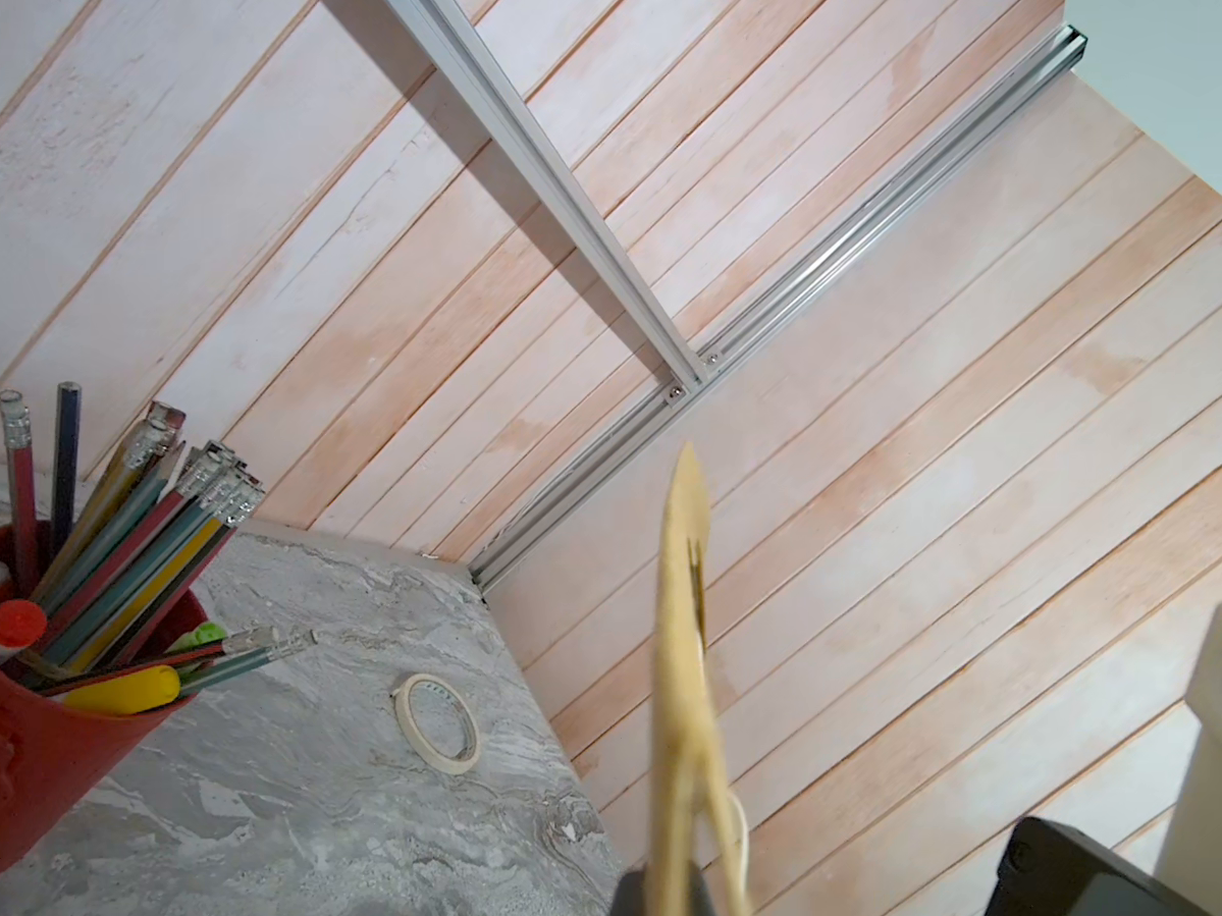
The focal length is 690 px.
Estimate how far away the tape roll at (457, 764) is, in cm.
59.0
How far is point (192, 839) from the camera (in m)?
0.374
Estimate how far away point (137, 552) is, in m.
0.278
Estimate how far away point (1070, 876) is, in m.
0.181
